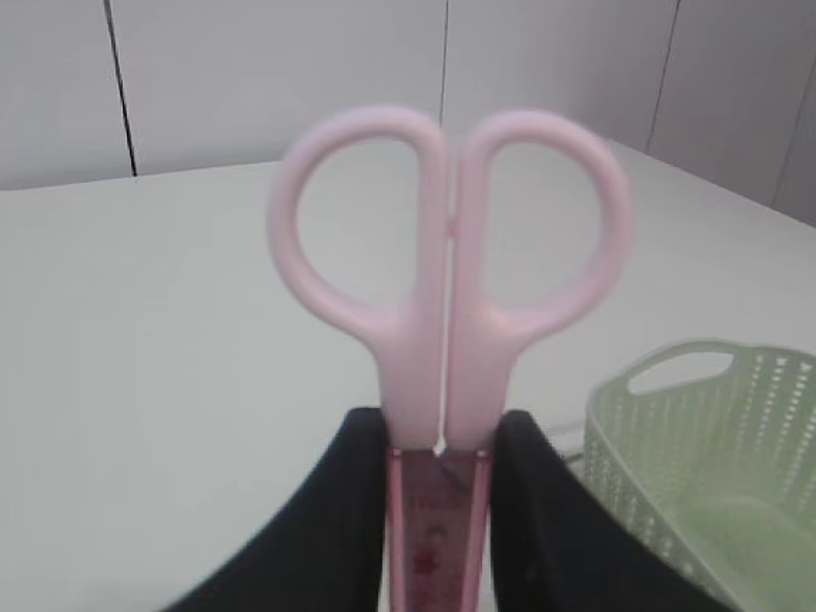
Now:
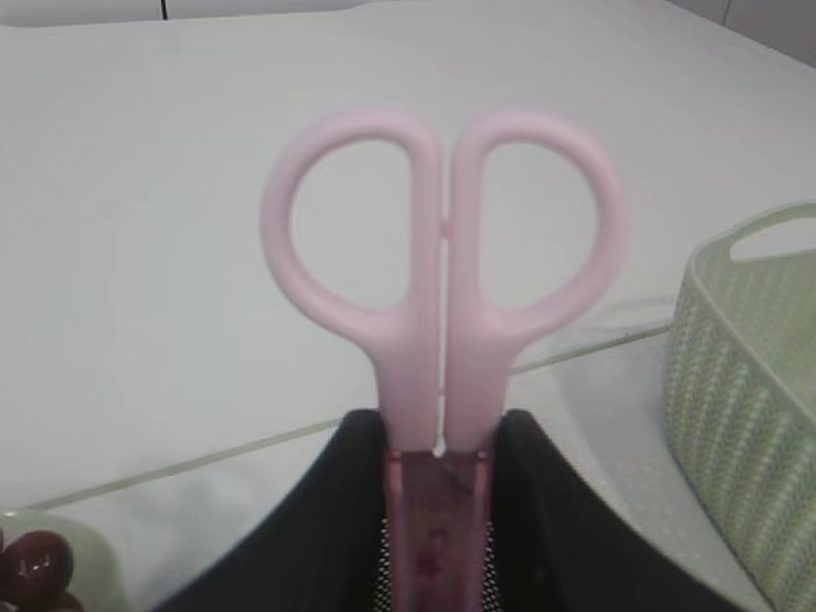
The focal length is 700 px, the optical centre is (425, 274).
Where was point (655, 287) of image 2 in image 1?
[584, 410]
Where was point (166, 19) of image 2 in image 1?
[135, 175]
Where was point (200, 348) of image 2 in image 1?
[163, 498]
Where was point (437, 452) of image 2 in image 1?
moved
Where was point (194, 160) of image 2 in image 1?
[161, 310]
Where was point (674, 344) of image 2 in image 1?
[586, 473]
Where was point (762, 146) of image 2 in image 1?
[680, 267]
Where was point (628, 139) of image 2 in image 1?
[560, 266]
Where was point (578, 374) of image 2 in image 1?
hidden
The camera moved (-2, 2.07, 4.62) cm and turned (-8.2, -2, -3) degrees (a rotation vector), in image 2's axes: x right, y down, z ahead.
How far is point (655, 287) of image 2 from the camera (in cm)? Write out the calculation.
Match in image 1: (584, 410)
Lens distortion: small
Corrected for the turn = (584, 410) rotated by (8.2, 2, 3) degrees = (602, 318)
Shift in x = 602 − 655 = -53 px
Pixels from centre = 602 − 425 = 177 px
Depth = (focal length × move right − pixels from centre × move ahead) / shift = (700 × (-2) − 177 × 4.62) / (-53) = (-1400 − 817.74) / (-53) = -2217.74 / (-53) = 41.8 cm
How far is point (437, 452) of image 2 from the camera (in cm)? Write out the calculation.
Match in image 1: it moved, so can't triangulate
Estimated depth ≈ 11.8 cm
